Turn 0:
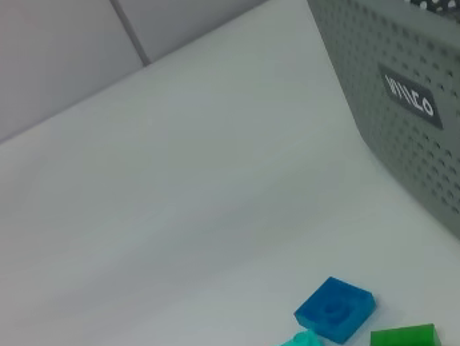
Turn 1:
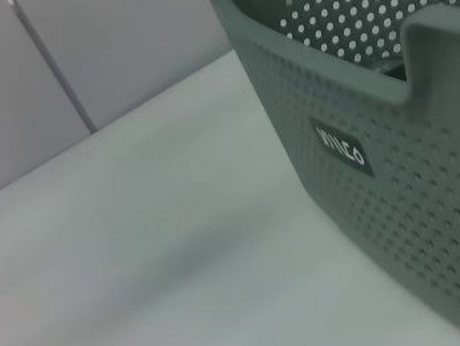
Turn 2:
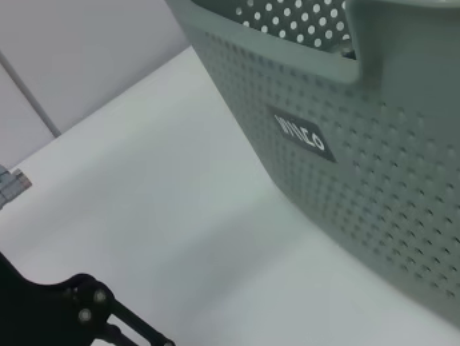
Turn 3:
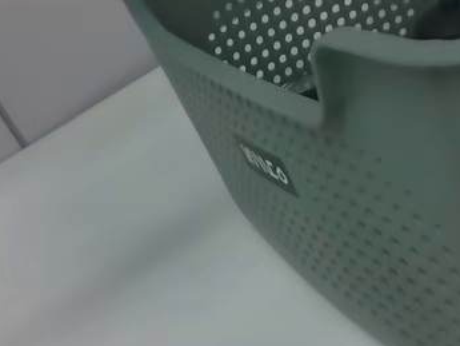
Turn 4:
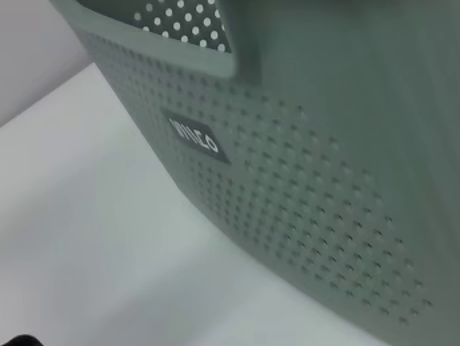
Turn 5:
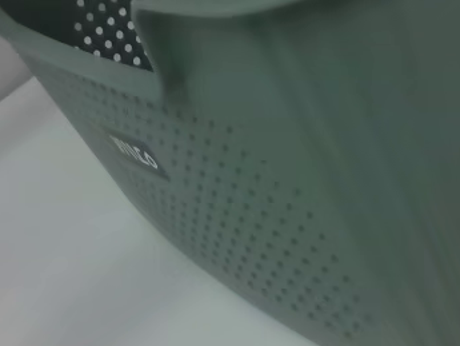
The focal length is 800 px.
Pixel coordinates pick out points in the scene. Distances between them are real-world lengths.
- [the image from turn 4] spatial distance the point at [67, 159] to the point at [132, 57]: 30.8 centimeters
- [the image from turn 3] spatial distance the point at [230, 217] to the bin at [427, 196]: 30.2 centimeters
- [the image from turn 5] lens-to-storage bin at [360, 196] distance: 22.5 centimeters
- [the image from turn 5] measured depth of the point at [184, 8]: 20.1 centimeters
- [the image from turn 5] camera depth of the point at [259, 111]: 22.7 centimeters
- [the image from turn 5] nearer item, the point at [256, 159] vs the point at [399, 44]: The point at [399, 44]
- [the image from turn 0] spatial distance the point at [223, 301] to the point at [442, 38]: 23.8 centimeters
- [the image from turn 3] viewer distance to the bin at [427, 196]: 25.5 centimeters
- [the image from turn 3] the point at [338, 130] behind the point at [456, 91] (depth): 6.8 centimeters
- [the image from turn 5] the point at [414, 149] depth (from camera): 20.9 centimeters
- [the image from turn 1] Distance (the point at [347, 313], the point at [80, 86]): 44.4 centimeters
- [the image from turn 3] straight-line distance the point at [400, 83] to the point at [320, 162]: 9.0 centimeters
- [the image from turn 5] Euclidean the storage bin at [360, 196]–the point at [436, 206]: 2.1 centimeters
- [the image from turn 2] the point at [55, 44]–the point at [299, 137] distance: 45.6 centimeters
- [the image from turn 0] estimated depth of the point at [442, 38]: 30.7 centimeters
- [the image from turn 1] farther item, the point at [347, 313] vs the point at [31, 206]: The point at [31, 206]
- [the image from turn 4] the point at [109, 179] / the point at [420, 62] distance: 42.2 centimeters
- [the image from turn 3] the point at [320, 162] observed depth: 30.9 centimeters
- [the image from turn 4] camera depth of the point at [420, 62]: 20.1 centimeters
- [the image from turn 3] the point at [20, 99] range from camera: 78.8 centimeters
